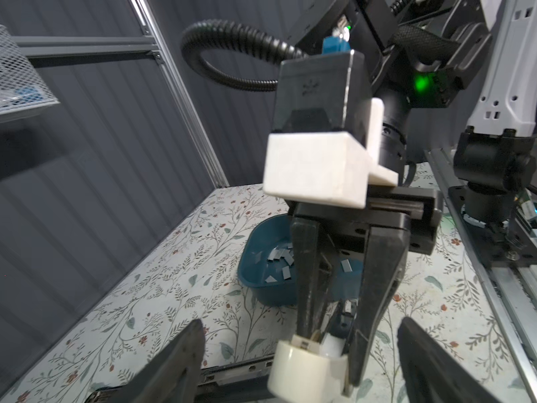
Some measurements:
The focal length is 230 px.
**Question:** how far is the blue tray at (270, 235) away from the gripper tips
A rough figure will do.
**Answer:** 38 centimetres

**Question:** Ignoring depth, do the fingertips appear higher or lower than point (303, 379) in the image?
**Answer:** higher

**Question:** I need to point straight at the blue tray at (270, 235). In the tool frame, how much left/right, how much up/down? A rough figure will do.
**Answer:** left 6 centimetres / down 18 centimetres

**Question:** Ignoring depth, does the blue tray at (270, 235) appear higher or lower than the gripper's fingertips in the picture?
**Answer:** higher

